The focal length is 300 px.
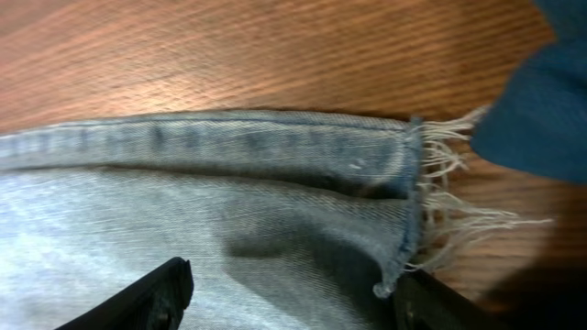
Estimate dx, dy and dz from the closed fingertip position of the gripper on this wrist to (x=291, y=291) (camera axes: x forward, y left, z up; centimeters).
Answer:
(1.6, 0.0, -1.2)

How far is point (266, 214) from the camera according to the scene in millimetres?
109

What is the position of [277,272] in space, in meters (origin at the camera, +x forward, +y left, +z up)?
(0.112, 0.005, -0.041)

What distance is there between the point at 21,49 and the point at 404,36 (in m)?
0.177

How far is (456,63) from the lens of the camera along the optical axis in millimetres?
81

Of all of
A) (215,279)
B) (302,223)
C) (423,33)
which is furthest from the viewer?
(215,279)

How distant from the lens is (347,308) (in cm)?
10.3

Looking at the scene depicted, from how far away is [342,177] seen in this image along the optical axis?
98 mm

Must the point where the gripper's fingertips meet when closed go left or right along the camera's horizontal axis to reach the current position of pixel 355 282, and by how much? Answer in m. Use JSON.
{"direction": "right", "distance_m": 0.023}

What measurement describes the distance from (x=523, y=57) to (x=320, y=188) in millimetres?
66

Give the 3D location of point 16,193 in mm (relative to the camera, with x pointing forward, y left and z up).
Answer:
(166, 155, -17)

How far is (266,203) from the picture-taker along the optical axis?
0.107 meters

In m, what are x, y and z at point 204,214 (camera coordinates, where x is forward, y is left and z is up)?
(0.121, 0.035, -0.021)

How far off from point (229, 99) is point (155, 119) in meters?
0.037

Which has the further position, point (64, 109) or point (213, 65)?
point (64, 109)

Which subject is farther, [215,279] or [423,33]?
[215,279]

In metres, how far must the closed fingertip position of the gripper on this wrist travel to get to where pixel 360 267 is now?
0.025

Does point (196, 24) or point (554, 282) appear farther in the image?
point (196, 24)

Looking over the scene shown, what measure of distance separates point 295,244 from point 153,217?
68 mm

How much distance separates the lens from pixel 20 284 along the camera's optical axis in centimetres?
18.9

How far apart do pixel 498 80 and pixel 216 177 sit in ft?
0.314

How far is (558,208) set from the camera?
0.259 feet

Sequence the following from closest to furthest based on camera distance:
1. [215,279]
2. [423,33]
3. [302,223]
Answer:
[423,33], [302,223], [215,279]

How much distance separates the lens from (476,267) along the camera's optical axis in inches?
3.50

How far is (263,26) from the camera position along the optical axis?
98 mm

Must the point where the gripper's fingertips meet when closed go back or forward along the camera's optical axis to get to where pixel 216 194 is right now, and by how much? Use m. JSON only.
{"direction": "forward", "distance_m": 0.021}
